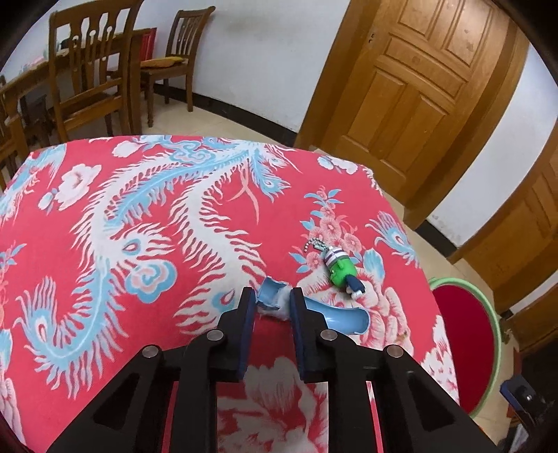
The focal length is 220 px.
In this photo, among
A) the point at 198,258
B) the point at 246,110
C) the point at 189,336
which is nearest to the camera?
the point at 189,336

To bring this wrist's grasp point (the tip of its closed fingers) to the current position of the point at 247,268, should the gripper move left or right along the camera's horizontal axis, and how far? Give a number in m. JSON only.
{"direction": "left", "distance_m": 0.019}

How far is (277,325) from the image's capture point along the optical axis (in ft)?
0.441

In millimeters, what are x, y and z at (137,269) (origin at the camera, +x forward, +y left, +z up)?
(130, 96, -22)

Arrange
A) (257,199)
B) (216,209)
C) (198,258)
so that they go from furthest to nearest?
(257,199), (216,209), (198,258)

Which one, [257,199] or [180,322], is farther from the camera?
[257,199]

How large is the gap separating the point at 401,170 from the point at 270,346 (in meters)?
1.486

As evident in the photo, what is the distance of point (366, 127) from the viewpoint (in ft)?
3.865

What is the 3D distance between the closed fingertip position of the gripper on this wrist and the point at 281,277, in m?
0.028

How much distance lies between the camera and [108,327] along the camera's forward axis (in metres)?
0.099

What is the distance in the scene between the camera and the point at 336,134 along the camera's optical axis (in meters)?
1.320

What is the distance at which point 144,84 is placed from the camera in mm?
942

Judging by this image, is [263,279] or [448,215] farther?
[448,215]

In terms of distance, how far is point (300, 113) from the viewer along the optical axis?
46.20 inches

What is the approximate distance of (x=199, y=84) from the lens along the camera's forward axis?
1327mm

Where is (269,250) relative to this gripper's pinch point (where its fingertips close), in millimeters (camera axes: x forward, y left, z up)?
(39, 3, 26)

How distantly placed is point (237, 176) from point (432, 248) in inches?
57.62

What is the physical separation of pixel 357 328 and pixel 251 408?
0.282 ft

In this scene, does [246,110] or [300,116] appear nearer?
[300,116]

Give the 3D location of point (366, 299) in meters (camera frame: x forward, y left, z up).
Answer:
(0.164, -0.077, -0.051)

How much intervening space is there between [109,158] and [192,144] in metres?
0.106

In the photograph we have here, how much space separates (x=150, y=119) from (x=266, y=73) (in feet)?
2.792

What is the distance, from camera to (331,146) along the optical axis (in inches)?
54.95

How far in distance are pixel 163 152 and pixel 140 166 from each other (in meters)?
0.034

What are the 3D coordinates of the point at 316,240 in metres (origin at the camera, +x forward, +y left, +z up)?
(0.188, -0.037, -0.002)

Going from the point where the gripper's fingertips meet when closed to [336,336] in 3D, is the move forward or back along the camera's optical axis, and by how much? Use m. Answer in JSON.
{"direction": "back", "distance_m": 0.055}

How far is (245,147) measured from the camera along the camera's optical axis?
0.251m
